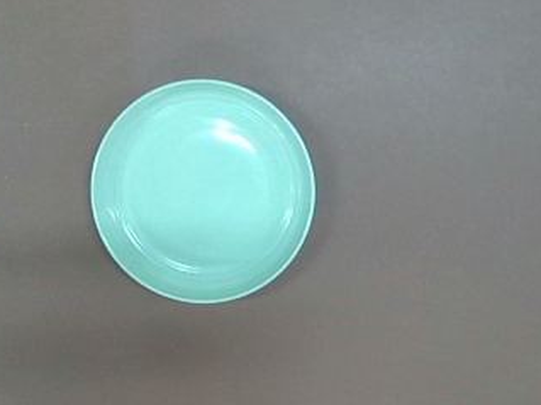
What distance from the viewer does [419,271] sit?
61.3 centimetres

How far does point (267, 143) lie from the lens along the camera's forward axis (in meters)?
0.596

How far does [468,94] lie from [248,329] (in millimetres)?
295

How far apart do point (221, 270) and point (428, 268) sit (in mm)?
192

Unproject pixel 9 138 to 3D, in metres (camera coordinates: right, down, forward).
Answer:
(-0.241, -0.059, 0.602)

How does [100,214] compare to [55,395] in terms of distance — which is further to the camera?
[55,395]

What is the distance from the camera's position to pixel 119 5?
1.941 ft

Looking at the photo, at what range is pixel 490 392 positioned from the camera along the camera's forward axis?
623 mm

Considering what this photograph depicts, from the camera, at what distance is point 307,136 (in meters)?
0.602

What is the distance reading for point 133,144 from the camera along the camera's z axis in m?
0.595

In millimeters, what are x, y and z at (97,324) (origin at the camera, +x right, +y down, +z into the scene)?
(-166, 117, 618)

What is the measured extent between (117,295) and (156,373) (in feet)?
0.278

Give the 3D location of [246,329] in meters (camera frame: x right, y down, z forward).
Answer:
(-0.023, 0.121, 0.618)

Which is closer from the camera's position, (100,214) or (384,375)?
(100,214)

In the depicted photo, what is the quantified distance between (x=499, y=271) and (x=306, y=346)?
19.3 cm

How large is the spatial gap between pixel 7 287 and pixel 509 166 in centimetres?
48.1

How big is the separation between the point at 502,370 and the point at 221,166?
329 mm

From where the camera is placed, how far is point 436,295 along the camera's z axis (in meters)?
0.615

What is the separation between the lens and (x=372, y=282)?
0.613 m

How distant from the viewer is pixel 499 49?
59.4 centimetres
